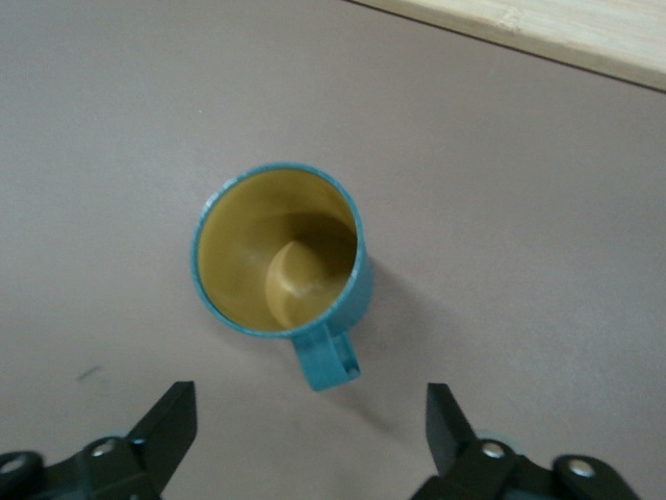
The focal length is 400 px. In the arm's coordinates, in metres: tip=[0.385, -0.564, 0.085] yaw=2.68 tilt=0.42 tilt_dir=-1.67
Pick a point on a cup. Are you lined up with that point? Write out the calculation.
Cup: pixel (280, 248)
Spot straight below the gripper: (344, 397)
Error right in the picture ~ -0.040 m
Error up in the picture ~ 0.098 m
Picture right, in the arm's axes = (cos(yaw), sin(yaw)) = (cos(2.68), sin(2.68)) = (-0.895, 0.445)
Picture up, in the arm's axes = (-sin(yaw), cos(yaw)) = (-0.445, -0.895)
Move = error right * picture right + error up * picture up = -0.040 * (-0.895, 0.445) + 0.098 * (-0.445, -0.895) = (-0.008, -0.106) m
Goal = tip + move = (0.385, -0.564) + (-0.008, -0.106) = (0.377, -0.670) m
Distance to move = sqrt((-0.008)**2 + (-0.106)**2) = 0.106 m
Lined up (within 0.02 m)? 0.106 >= 0.02, so no
